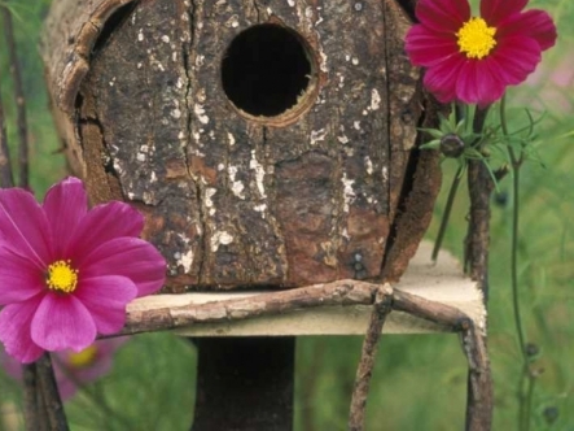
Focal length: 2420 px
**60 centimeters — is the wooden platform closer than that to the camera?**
no

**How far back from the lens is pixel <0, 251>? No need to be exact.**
about 94 centimeters

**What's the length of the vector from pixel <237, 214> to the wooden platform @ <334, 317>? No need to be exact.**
about 6 centimeters

